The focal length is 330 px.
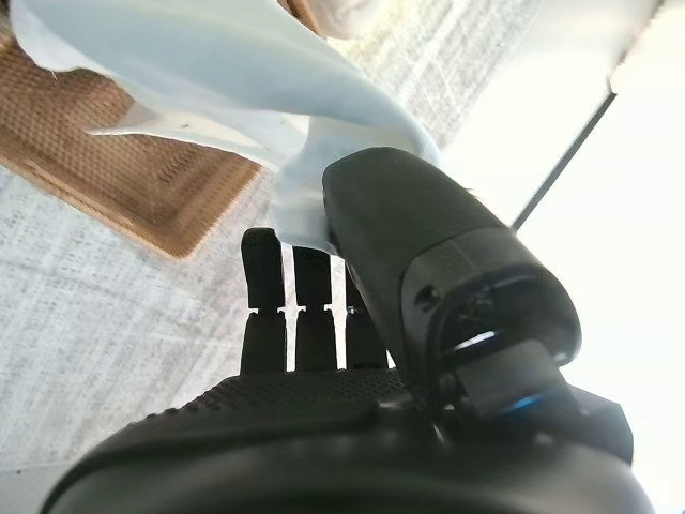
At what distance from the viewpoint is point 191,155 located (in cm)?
55.8

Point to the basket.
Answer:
(108,170)

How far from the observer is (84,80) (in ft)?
1.420

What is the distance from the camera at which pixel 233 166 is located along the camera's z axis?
583 millimetres

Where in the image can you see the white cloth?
(215,63)

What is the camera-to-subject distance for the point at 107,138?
0.485m

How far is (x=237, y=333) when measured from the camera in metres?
1.127

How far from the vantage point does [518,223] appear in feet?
7.665

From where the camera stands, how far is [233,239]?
961 mm

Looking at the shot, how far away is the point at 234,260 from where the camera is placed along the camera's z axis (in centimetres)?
100.0
